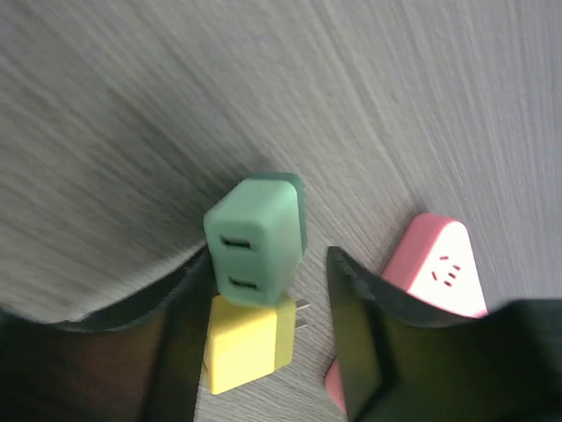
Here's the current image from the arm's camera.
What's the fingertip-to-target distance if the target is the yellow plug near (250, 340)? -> 1.6 inches.
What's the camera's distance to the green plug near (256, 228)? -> 4.5 inches.
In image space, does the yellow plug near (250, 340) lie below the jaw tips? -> Yes.
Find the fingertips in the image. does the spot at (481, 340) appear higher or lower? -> Lower.
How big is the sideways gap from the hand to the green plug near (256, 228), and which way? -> Left by 0.2 inches.
